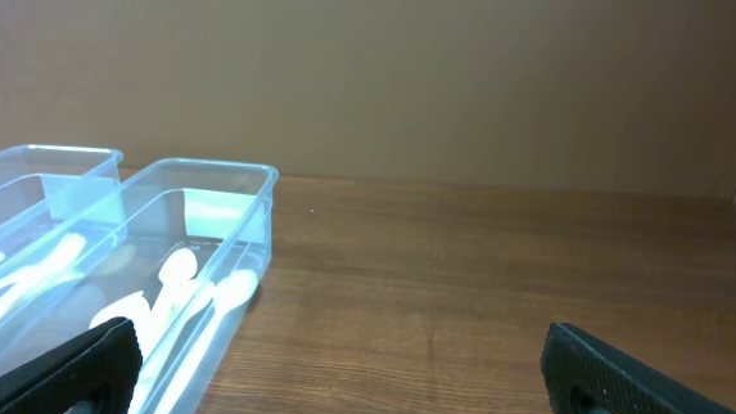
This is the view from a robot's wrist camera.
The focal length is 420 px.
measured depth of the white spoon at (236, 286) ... 383 mm.
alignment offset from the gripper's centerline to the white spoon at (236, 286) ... Left 97 mm, down 170 mm.
